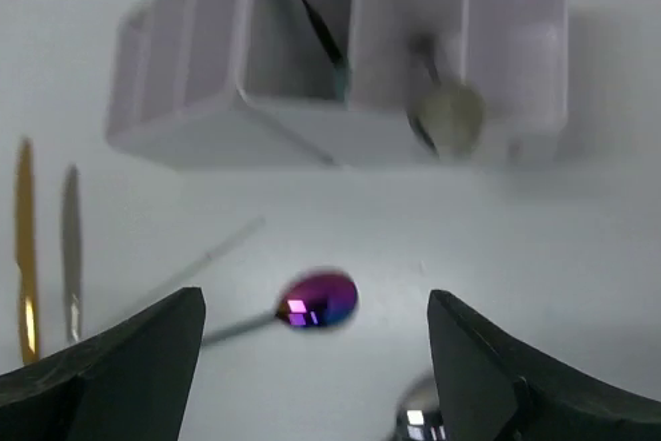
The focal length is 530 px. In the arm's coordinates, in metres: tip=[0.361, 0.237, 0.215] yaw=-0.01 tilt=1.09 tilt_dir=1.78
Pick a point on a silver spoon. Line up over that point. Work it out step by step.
Silver spoon: at (418, 412)
Spot straight below the gripper: (450, 317)
Offset right in the picture: about -0.020 m
Offset up in the picture: about -0.057 m
Picture right, in the arm's axes = (cos(yaw), sin(yaw)) = (cos(-0.01), sin(-0.01)) = (1.000, -0.010)
Picture up, in the arm's axes = (-sin(yaw), cos(yaw)) = (0.010, 1.000)
Move = offset right * picture right + offset up * picture up = -0.020 * (1.000, -0.010) + (-0.057) * (0.010, 1.000) = (-0.021, -0.057) m
New position = tip + move = (0.361, 0.237) + (-0.021, -0.057) = (0.340, 0.180) m
Distance to move = sqrt((-0.021)^2 + (-0.057)^2) = 0.061 m
Lined up to begin with (within 0.02 m)? 0.061 >= 0.02, so no
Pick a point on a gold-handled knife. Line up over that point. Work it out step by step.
Gold-handled knife: at (26, 245)
Spot straight below the gripper: (450, 317)
Offset right in the picture: about -0.372 m
Offset up in the picture: about 0.065 m
Picture right, in the arm's axes = (cos(yaw), sin(yaw)) = (cos(-0.01), sin(-0.01)) = (1.000, -0.010)
Picture up, in the arm's axes = (-sin(yaw), cos(yaw)) = (0.010, 1.000)
Move = offset right * picture right + offset up * picture up = -0.372 * (1.000, -0.010) + 0.065 * (0.010, 1.000) = (-0.371, 0.069) m
New position = tip + move = (0.361, 0.237) + (-0.371, 0.069) = (-0.010, 0.306) m
Distance to move = sqrt((-0.371)^2 + 0.069^2) = 0.377 m
Lined up to begin with (within 0.02 m)? 0.377 >= 0.02, so no
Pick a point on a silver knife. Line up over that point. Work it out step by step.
Silver knife: at (71, 219)
Spot straight below the gripper: (450, 317)
Offset right in the picture: about -0.320 m
Offset up in the picture: about 0.085 m
Picture right, in the arm's axes = (cos(yaw), sin(yaw)) = (cos(-0.01), sin(-0.01)) = (1.000, -0.010)
Picture up, in the arm's axes = (-sin(yaw), cos(yaw)) = (0.010, 1.000)
Move = offset right * picture right + offset up * picture up = -0.320 * (1.000, -0.010) + 0.085 * (0.010, 1.000) = (-0.319, 0.088) m
New position = tip + move = (0.361, 0.237) + (-0.319, 0.088) = (0.042, 0.325) m
Distance to move = sqrt((-0.319)^2 + 0.088^2) = 0.331 m
Lined up to begin with (within 0.02 m)? 0.331 >= 0.02, so no
